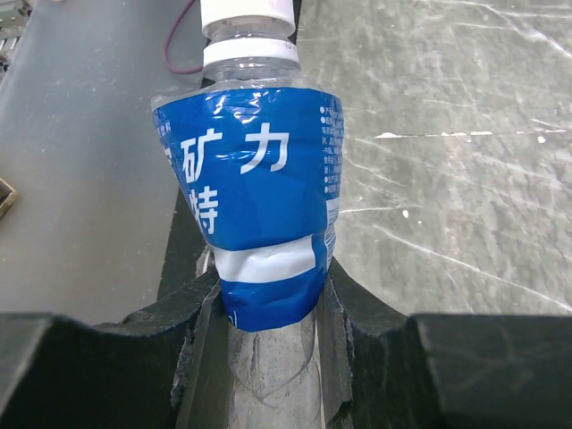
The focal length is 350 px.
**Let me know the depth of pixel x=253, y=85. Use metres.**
About 0.099 metres.

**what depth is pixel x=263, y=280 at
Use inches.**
About 3.6 inches.

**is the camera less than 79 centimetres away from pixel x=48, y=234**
Yes.

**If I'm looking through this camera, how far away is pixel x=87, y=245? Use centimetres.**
About 42.1 centimetres.

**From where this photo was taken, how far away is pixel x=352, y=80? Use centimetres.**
About 40.1 centimetres.

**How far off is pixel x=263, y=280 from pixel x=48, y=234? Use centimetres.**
About 46.4 centimetres.

